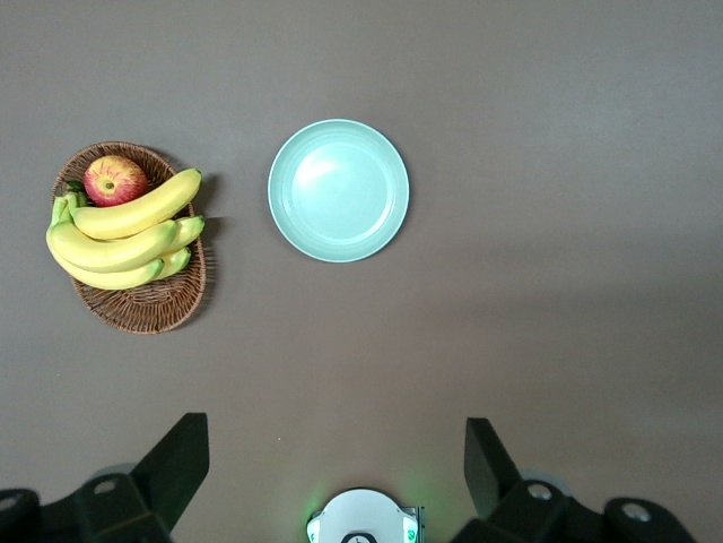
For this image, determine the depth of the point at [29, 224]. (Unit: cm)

In camera coordinates, the point at [29, 224] has a depth of 65.9 centimeters.

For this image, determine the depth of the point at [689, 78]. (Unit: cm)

The estimated depth of the point at [689, 78] from the camera is 60.1 centimeters.

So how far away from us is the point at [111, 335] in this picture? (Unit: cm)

The estimated depth of the point at [111, 335] from the camera is 69.5 centimeters.

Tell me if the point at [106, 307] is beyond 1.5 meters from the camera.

no

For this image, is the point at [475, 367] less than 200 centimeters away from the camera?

yes

